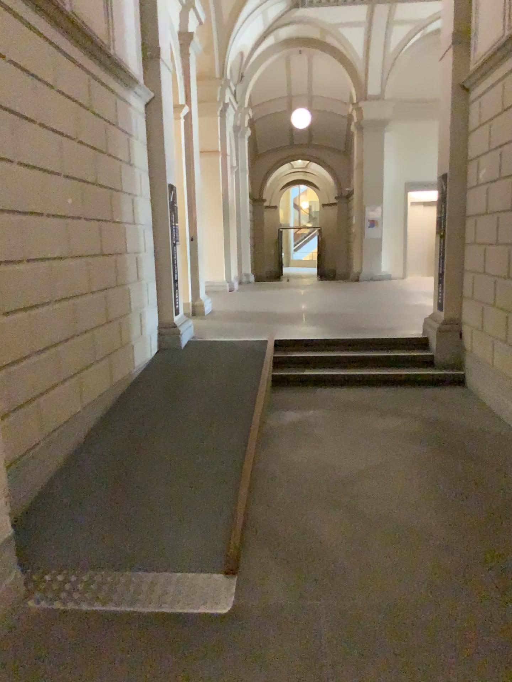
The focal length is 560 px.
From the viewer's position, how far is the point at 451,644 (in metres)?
2.18

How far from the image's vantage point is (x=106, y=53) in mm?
4801

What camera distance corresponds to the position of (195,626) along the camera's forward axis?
7.65 feet

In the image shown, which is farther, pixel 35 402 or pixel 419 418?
pixel 419 418

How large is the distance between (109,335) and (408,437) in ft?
8.50

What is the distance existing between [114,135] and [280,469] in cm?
322

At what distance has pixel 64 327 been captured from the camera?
3.82 meters

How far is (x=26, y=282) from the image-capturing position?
3.27 m

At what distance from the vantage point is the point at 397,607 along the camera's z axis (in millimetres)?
2420

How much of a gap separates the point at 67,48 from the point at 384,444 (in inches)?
145

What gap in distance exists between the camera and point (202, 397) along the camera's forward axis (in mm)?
4922

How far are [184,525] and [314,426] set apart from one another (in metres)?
1.93

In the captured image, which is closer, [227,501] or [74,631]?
[74,631]

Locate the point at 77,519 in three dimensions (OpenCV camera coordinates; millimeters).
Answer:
(-983, 1030, 3125)

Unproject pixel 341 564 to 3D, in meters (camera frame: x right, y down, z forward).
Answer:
(0.42, 1.12, 2.74)

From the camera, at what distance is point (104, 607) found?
8.04 feet

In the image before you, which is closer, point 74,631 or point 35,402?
point 74,631

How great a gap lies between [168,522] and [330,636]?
3.76 ft

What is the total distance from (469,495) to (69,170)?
133 inches

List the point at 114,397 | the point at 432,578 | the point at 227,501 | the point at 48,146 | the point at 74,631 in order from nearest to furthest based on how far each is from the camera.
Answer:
the point at 74,631
the point at 432,578
the point at 227,501
the point at 48,146
the point at 114,397

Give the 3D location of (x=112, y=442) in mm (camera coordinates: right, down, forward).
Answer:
(-1029, 784, 4066)

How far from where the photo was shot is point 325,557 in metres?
2.81

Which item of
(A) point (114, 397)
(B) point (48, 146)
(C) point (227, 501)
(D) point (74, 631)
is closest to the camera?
(D) point (74, 631)
